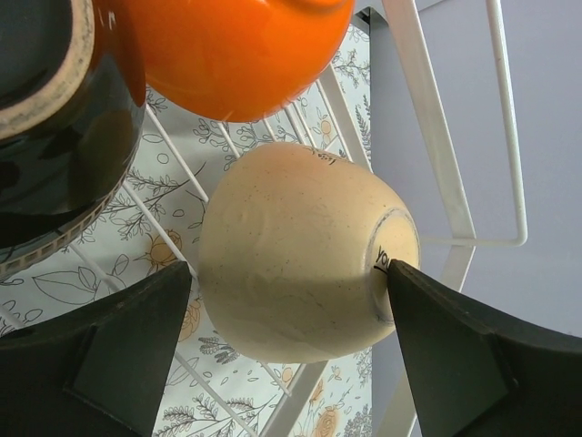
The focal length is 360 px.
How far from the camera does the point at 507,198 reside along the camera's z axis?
30.1 centimetres

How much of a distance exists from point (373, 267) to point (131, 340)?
7.9 cm

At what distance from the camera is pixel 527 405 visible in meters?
0.061

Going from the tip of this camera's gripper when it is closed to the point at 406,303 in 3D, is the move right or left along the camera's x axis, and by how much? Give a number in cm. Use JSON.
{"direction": "right", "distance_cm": 4.1}

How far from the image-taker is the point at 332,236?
0.121 m

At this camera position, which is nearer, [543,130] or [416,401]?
[416,401]

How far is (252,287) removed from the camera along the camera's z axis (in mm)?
125

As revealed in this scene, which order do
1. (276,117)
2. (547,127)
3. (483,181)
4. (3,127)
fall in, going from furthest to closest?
(483,181) → (547,127) → (276,117) → (3,127)

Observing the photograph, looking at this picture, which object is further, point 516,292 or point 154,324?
point 516,292

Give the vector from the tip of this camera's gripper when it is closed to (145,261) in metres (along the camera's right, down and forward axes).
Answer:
(-0.073, 0.001, 0.033)

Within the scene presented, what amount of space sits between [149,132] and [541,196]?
294 millimetres

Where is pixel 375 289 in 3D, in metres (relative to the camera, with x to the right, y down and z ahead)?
(0.030, 0.023, 0.126)

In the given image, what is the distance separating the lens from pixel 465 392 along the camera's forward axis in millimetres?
82

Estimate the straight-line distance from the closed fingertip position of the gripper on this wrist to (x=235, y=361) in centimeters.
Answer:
10.7

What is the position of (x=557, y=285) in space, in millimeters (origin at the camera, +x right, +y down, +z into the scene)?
(210, 50, 278)

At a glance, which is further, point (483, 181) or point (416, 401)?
point (483, 181)

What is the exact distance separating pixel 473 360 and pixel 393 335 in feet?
0.985

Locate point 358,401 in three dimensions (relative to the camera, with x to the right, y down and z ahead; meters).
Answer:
(0.062, 0.166, 0.328)

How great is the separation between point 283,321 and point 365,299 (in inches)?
1.16

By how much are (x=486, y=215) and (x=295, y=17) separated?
267 mm

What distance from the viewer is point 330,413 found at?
297 millimetres

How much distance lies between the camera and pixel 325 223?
0.402 feet

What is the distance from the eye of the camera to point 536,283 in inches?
11.34

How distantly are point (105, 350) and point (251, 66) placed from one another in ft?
0.315

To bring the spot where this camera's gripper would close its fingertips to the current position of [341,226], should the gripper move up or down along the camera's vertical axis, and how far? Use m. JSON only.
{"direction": "up", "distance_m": 0.018}

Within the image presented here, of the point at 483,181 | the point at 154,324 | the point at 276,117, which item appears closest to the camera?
the point at 154,324

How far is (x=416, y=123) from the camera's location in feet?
1.164
